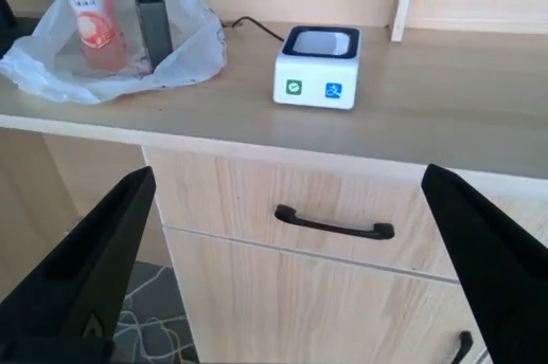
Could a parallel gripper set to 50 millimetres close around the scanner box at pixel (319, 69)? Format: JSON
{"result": false}

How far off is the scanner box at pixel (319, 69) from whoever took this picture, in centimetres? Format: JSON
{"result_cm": 38.9}

